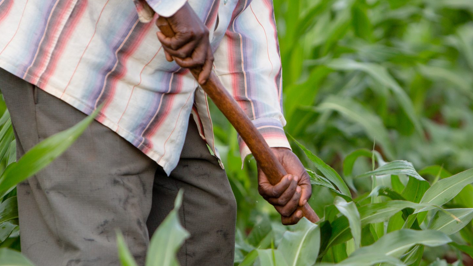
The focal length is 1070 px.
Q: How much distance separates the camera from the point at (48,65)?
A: 183.0 centimeters from the camera.
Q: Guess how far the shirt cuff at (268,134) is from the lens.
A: About 205.8 centimeters from the camera.
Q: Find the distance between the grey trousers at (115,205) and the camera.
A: Its depth is about 185.5 centimeters.
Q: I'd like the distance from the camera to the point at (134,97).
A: 187.6 centimeters, roughly.
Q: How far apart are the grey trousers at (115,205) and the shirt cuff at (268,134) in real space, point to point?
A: About 35.7 centimeters apart.
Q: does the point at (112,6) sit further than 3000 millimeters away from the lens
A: No.
